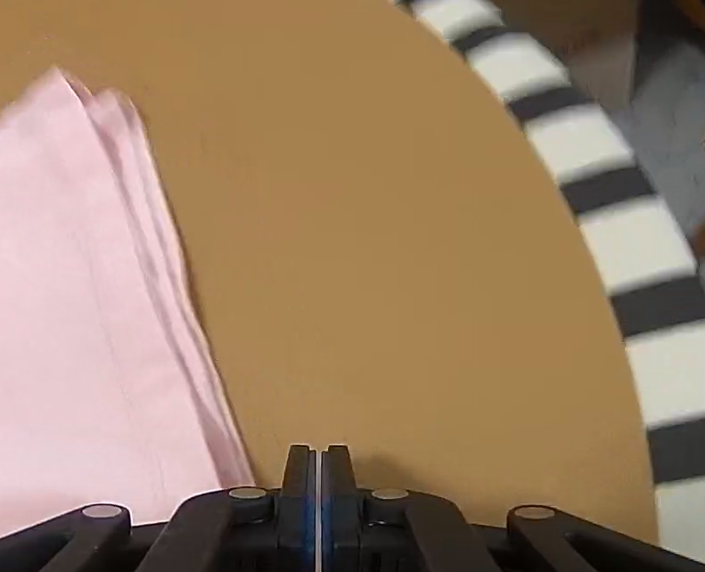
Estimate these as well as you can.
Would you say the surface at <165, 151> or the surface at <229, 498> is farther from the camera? The surface at <165, 151>
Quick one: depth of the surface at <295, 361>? 182 mm
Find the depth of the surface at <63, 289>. 211 mm
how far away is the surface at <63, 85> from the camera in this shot 277 mm
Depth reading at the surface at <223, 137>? 235 mm
